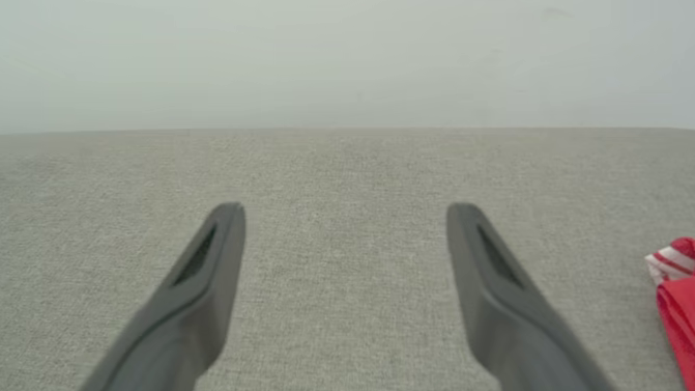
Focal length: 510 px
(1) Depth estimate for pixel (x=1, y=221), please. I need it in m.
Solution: 0.397 m
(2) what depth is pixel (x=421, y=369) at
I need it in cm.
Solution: 26.3 cm
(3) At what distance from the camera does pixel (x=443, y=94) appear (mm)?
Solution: 676 mm
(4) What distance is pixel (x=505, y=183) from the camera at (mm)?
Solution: 402 mm
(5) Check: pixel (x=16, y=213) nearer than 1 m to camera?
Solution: yes
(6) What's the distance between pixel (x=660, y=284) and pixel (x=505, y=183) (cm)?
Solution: 15.0 cm
